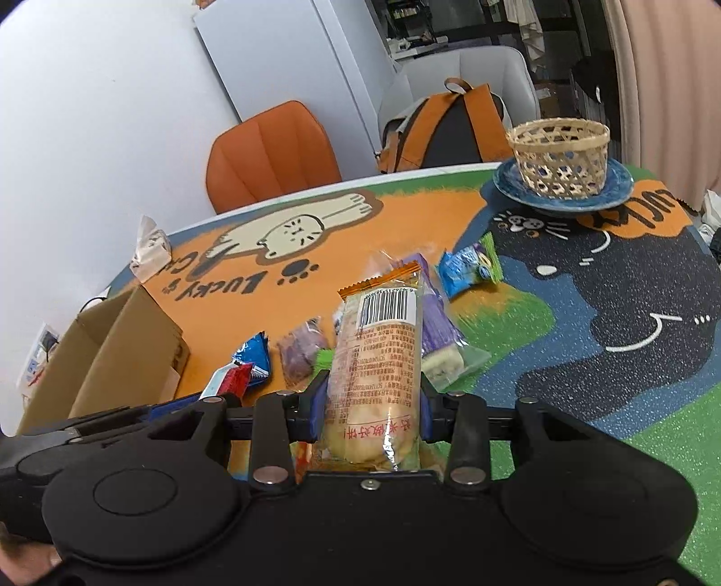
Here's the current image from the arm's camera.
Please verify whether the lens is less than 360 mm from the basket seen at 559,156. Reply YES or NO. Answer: YES
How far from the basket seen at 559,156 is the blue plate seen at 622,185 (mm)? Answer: approx. 89 mm
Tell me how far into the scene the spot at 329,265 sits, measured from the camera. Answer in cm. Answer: approx. 37.3 cm
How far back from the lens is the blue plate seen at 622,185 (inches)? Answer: approx. 10.2 in
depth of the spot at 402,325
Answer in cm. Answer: approx. 12.7 cm
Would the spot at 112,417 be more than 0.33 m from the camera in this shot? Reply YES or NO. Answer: NO
